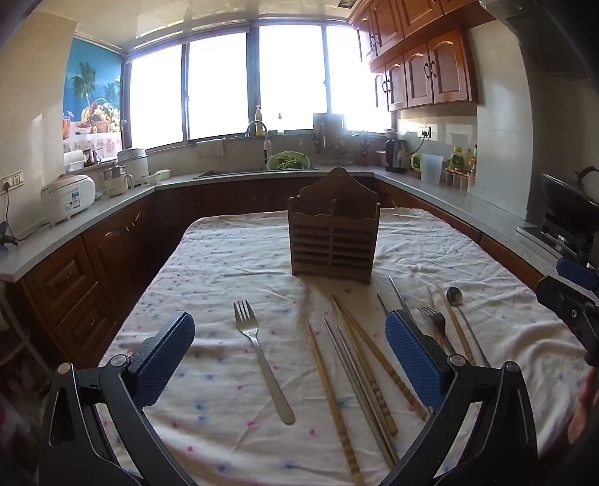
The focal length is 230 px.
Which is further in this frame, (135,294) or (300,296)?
(135,294)

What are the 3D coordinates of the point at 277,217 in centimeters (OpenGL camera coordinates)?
(-3.2, 8.2, -68.7)

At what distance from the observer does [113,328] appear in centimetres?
84.5

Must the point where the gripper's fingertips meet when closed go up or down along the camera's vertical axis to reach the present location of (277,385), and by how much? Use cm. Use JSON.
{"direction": "down", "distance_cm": 11.8}

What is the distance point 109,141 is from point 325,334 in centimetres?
235.1

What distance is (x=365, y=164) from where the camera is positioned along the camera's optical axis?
169.4 cm

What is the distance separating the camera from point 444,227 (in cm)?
59.7

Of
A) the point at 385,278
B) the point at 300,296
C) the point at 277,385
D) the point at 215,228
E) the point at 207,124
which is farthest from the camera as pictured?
the point at 207,124

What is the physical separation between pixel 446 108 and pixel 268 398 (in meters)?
1.55

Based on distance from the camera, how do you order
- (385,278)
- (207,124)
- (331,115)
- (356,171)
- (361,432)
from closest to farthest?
(361,432) → (385,278) → (356,171) → (331,115) → (207,124)

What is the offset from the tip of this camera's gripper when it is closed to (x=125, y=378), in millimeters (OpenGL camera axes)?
(-57, -12, 74)

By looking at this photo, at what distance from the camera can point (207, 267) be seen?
0.46 metres

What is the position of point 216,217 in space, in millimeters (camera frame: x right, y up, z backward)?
(-220, 87, -691)

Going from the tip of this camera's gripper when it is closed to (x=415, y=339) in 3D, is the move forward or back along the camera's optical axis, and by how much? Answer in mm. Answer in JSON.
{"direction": "back", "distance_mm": 50}

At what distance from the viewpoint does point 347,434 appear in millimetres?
158

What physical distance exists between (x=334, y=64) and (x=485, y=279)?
220.9 cm

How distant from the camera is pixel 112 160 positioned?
1.52 meters

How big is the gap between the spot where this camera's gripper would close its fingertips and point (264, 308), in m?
0.22

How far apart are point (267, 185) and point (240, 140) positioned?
0.68 meters

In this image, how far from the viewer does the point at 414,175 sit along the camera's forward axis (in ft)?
4.25

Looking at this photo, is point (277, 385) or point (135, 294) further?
point (135, 294)

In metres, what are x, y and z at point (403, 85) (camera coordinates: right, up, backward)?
(0.800, 1.106, -1.168)

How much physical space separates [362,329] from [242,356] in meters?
0.16

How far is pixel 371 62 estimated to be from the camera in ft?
4.44

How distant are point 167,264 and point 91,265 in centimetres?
66.3

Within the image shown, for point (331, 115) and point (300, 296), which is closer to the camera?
point (300, 296)

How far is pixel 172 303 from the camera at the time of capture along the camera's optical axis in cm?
34.6
